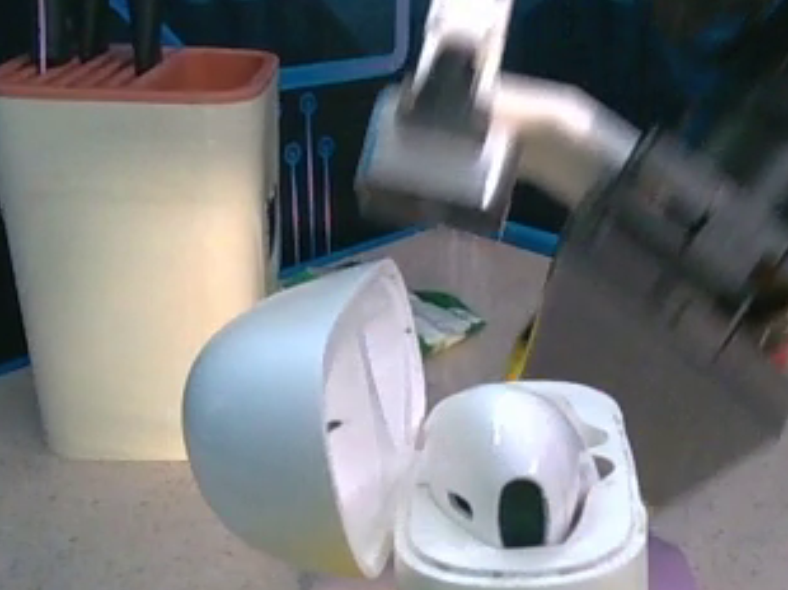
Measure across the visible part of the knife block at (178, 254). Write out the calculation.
Physical size ≈ 12.8 cm
Opposite edges: (11, 254), (275, 254)
Size in pixels = 275 − 11 = 264 px
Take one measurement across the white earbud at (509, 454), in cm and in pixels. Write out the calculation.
Physical size ≈ 1.2 cm
Opposite edges: (468, 530), (542, 394)
Size in pixels = √((542 − 468)² + (530 − 394)²) = 155 px
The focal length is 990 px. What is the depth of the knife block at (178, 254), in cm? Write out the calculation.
Distance = focal length × physical size ÷ size in pixels = 990 × 12.8 ÷ 264 = 48.0 cm
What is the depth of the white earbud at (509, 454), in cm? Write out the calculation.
Distance = focal length × physical size ÷ size in pixels = 990 × 1.2 ÷ 155 = 7.7 cm
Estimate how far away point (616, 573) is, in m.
0.071
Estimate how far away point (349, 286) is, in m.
0.088
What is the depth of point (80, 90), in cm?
45.5
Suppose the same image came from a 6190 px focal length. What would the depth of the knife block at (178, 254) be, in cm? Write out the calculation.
Distance = focal length × physical size ÷ size in pixels = 6190 × 12.8 ÷ 264 = 300.1 cm
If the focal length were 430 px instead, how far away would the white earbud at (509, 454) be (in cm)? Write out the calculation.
Distance = focal length × physical size ÷ size in pixels = 430 × 1.2 ÷ 155 = 3.3 cm
